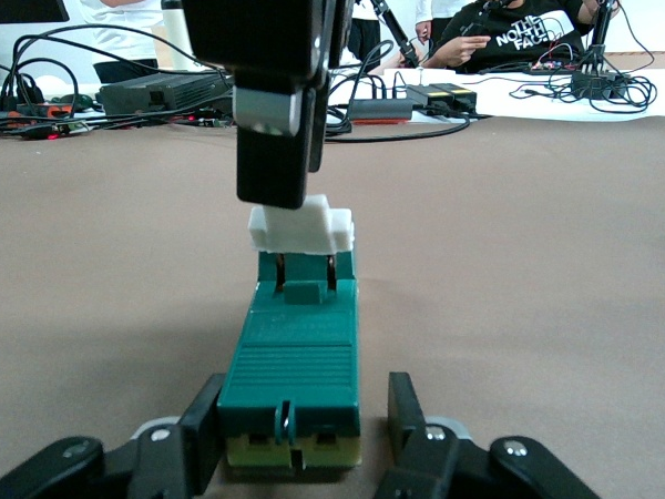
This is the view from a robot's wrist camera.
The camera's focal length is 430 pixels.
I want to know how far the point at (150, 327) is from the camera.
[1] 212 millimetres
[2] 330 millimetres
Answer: 1
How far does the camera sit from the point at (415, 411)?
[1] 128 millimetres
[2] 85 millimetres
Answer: 1
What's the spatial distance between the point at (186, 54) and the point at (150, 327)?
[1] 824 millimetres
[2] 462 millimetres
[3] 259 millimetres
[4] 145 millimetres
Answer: 1
